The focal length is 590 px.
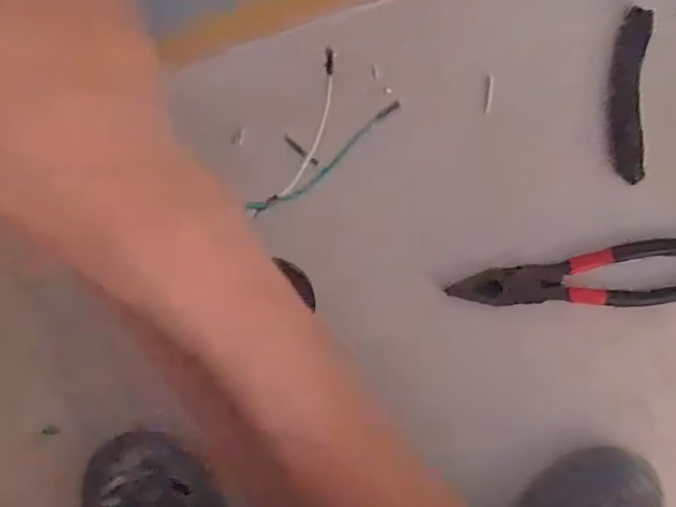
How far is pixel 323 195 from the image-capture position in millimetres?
492

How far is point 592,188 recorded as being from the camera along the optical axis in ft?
1.55

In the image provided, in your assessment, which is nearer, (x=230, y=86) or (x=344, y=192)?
(x=230, y=86)

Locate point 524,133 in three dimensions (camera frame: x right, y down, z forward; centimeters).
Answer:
(14.6, -9.3, 46.8)

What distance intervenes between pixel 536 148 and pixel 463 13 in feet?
0.39

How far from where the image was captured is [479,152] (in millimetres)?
477

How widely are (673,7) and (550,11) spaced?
3.86 inches

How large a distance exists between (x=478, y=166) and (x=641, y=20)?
0.16 meters

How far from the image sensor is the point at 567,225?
47.6cm

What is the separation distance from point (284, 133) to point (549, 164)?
20.8 centimetres

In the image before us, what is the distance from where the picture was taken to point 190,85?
43.2cm

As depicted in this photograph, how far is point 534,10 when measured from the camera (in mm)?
465

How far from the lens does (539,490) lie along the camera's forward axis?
20.69 inches

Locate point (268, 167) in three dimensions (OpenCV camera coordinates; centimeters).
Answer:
(-5.5, -6.8, 47.0)

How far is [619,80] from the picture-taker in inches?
18.41

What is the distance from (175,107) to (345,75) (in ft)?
0.44

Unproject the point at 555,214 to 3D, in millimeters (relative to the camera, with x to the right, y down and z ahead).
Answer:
(173, -31, 475)

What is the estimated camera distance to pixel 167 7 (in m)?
0.41

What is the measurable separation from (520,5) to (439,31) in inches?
2.56
